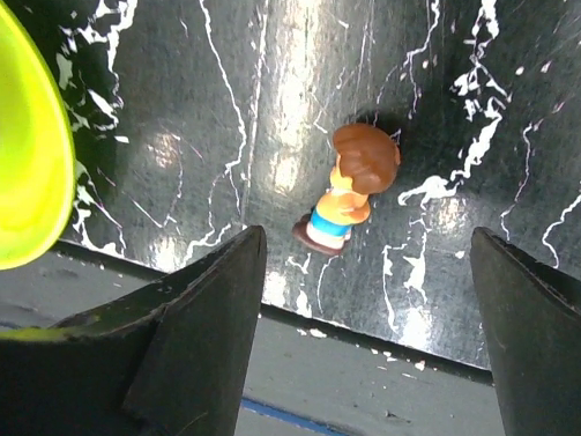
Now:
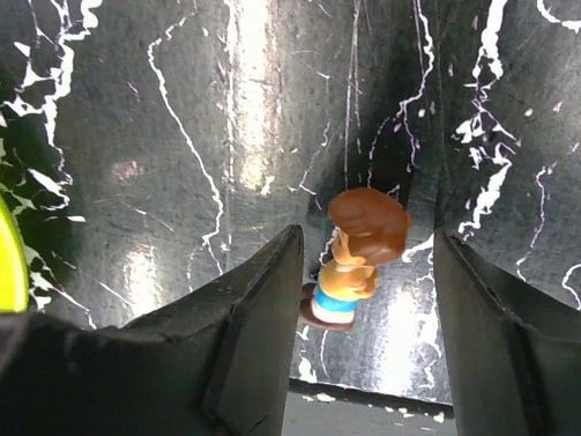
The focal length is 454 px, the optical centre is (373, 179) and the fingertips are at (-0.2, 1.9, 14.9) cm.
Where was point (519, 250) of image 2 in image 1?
[504, 202]
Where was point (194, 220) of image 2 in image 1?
[220, 148]
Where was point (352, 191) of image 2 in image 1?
[353, 124]
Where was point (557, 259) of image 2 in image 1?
[538, 215]
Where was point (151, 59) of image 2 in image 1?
[202, 0]
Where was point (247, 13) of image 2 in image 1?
out of view
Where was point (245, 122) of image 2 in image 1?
[273, 61]
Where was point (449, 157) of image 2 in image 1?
[446, 107]
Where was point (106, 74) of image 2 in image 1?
[163, 11]
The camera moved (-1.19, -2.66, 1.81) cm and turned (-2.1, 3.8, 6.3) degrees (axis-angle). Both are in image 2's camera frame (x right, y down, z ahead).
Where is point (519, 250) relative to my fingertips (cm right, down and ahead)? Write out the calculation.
In image 1: (504, 202)
Lens distortion: small
Without the rotation = (504, 202) rotated by (2.1, -3.8, -6.3) degrees = (473, 173)
Disparity in y = 173 - 250 = -77 px
Pixels from centre = 173 - 179 = -6 px
Depth = (focal length * move down - pixels from centre * move ahead) / disparity = (454 * (-2.66) - (-6) * 1.81) / (-77) = (-1207.64 - (-10.86)) / (-77) = -1196.78 / (-77) = 15.5 cm
Right of the camera = (x - centre x) * depth / focal length = (519 - 373) * 15.5 / 454 = 5.0 cm
Down from the camera = (y - centre y) * depth / focal length = (250 - 179) * 15.5 / 454 = 2.4 cm
Offset = (right, down, depth) - fingertips = (5.0, 2.4, 15.5) - (-0.2, 1.9, 14.9) = (5.2, 0.5, 0.6) cm
Between the fingers? no
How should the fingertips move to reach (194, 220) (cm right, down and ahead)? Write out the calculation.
In image 1: (220, 148)
Lens distortion: small
Without the rotation = (220, 148) rotated by (2.1, -3.8, -6.3) degrees = (182, 149)
Disparity in y = 149 - 220 = -71 px
Pixels from centre = 149 - 179 = -30 px
Depth = (focal length * move down - pixels from centre * move ahead) / disparity = (454 * (-2.66) - (-30) * 1.81) / (-71) = (-1207.64 - (-54.3)) / (-71) = -1153.34 / (-71) = 16.2 cm
Right of the camera = (x - centre x) * depth / focal length = (194 - 373) * 16.2 / 454 = -6.4 cm
Down from the camera = (y - centre y) * depth / focal length = (220 - 179) * 16.2 / 454 = 1.5 cm
Offset = (right, down, depth) - fingertips = (-6.4, 1.5, 16.2) - (-0.2, 1.9, 14.9) = (-6.2, -0.4, 1.3) cm
Between the fingers? no
